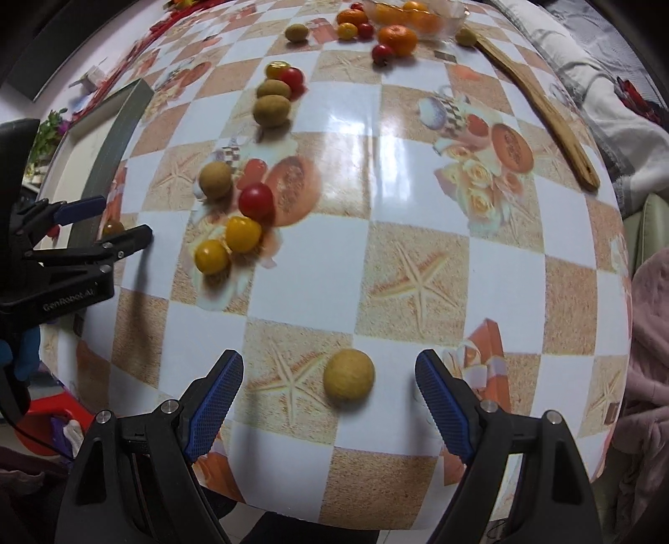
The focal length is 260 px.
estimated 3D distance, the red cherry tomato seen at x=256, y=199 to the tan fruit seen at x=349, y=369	105 mm
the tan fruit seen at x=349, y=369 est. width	25 mm
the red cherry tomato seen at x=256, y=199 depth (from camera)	139 mm
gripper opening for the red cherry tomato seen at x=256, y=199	22 mm
